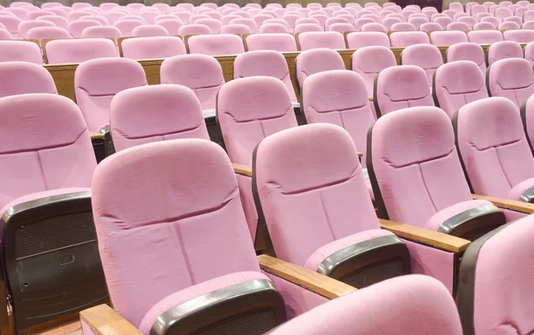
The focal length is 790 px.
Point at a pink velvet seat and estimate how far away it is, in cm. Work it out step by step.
Pixel: (104, 86)
Edges: (82, 113), (127, 59)
Size in the image = √((127 - 82)² + (113 - 59)²) = 70 px
True size ≈ 43.5 cm
Distance from the camera = focal length × true size / size in the image = 790 × 43.5 / 70 = 490.9 cm
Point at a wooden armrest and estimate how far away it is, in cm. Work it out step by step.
Pixel: (304, 277)
Edges: (258, 260), (352, 291)
Size in the image = √((352 - 258)² + (291 - 260)²) = 99 px
True size ≈ 37.0 cm
Distance from the camera = focal length × true size / size in the image = 790 × 37.0 / 99 = 295.3 cm
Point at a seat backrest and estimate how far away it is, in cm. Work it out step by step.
Pixel: (166, 220)
Edges: (125, 318), (202, 140)
Size in the image = √((202 - 125)² + (318 - 140)²) = 194 px
True size ≈ 73.6 cm
Distance from the camera = focal length × true size / size in the image = 790 × 73.6 / 194 = 299.7 cm
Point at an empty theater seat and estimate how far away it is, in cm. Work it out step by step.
Pixel: (155, 115)
Edges: (109, 119), (201, 111)
Size in the image = √((201 - 109)² + (119 - 111)²) = 92 px
True size ≈ 47.6 cm
Distance from the camera = focal length × true size / size in the image = 790 × 47.6 / 92 = 408.7 cm
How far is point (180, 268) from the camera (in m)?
3.001
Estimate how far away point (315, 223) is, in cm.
335.4
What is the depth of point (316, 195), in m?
3.387
